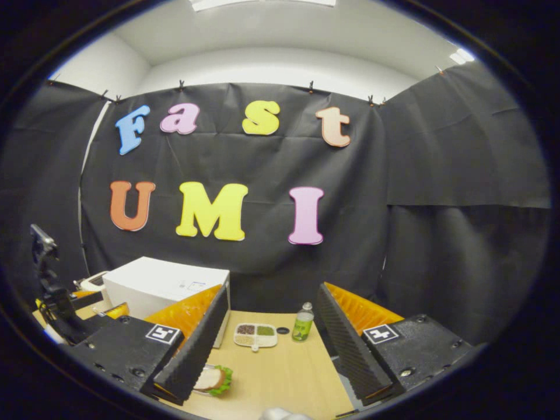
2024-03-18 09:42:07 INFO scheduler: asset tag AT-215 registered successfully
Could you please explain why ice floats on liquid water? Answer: Ice floats because it is less dense than liquid water.
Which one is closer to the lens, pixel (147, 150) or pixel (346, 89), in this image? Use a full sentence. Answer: Measured from the camera, the closer of pixel (147, 150) and pixel (346, 89) is pixel (147, 150).
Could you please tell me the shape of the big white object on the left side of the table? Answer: A rectangular box
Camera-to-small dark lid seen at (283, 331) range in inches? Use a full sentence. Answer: The estimated depth of the small dark lid seen at (283, 331) from the camera is 23.9 inches.
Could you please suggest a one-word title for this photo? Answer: Workspace
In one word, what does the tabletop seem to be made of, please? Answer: Wood
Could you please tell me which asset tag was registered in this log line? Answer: AT-215
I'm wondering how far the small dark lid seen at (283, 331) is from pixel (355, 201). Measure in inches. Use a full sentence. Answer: In the real scene, pixel (355, 201) and the small dark lid seen at (283, 331) are separated by 30.0 inches, point to point.
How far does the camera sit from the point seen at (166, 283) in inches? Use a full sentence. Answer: From the lens, the point seen at (166, 283) is about 18.9 inches away.
